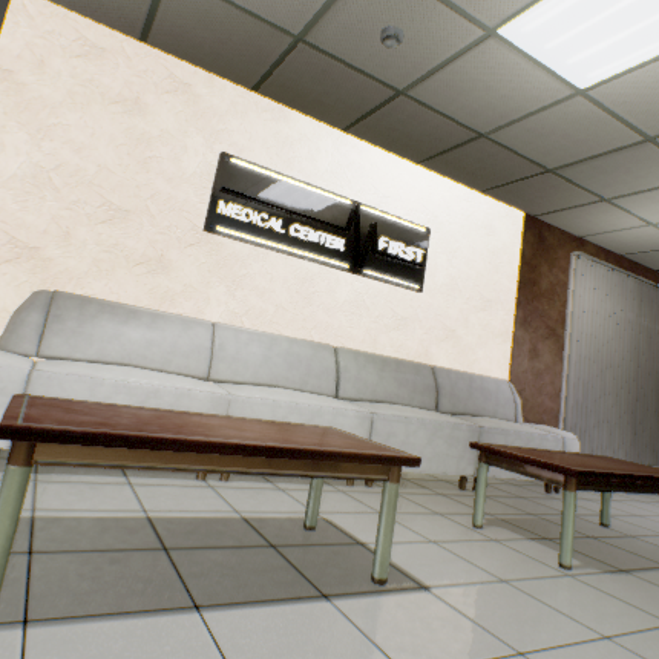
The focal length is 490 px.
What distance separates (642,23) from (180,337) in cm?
386

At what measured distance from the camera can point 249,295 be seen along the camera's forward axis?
4.45 m

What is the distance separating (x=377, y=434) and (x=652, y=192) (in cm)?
402

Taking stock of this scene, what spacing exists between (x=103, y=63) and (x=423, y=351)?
13.5 feet

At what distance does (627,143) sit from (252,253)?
3.55 meters

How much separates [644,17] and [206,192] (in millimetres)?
3419

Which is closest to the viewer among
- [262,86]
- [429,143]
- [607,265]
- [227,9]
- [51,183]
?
[227,9]

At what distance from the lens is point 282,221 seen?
14.9 ft

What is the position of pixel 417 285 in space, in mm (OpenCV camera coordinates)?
(970, -502, 5360)

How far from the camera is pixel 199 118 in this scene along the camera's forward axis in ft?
13.8

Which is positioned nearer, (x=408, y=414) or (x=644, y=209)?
(x=408, y=414)

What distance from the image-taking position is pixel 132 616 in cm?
162

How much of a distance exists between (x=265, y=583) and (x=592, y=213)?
5.83m

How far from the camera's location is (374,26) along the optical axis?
10.9 ft

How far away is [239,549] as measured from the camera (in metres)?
2.31

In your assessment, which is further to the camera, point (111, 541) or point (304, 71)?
point (304, 71)

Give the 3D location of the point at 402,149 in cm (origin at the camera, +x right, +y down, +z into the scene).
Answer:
(78, -194, 508)

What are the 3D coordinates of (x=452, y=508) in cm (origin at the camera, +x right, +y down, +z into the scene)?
(93, 132, 384)

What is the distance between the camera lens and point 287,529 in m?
2.70

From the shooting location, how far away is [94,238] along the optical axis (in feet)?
12.5

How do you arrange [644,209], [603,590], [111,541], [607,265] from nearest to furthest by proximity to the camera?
[111,541], [603,590], [644,209], [607,265]

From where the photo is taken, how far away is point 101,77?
12.5 feet

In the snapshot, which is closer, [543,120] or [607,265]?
[543,120]
